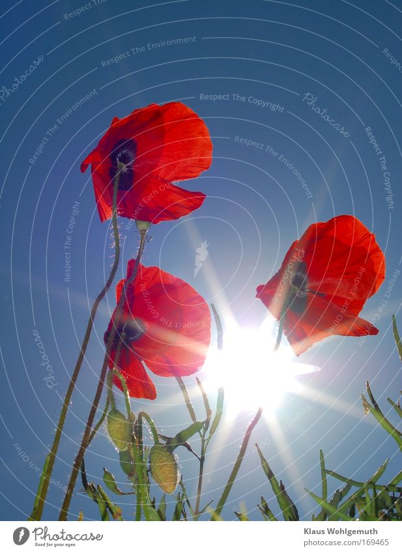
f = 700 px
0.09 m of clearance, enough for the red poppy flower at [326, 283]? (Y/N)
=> Y
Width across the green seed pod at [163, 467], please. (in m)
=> 0.011 m
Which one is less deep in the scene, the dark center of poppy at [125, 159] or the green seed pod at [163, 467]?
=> The green seed pod
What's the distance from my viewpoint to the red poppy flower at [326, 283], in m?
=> 0.348 m
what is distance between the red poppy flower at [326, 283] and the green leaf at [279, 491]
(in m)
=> 0.107 m
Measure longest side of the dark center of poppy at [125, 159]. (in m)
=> 0.025 m
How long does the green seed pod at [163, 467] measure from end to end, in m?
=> 0.021 m
